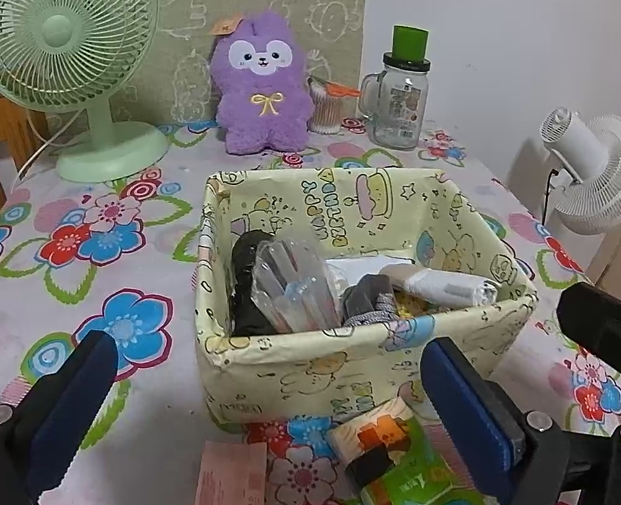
What depth would a depth sensor at the camera report for the small packet at pixel (394,464)? (Unit: centimeters) Answer in JSON. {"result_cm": 19.3}
How far into the scene is the green lid at pixel (410,44), counting from the camera? (Unit: centimeters) Answer in JSON. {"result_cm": 47.3}
Given the purple plush toy at pixel (260,86) and the yellow cartoon-print storage box at pixel (363,356), return the one farther from the camera. Answer in JSON. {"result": "purple plush toy"}
Am I right that point (474,127) is closer to the camera than the green desk fan at pixel (71,42), or not? Answer in JSON. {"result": false}
What's nearer the camera in this picture, point (111,458) or point (404,120)? Answer in JSON. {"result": "point (111,458)"}
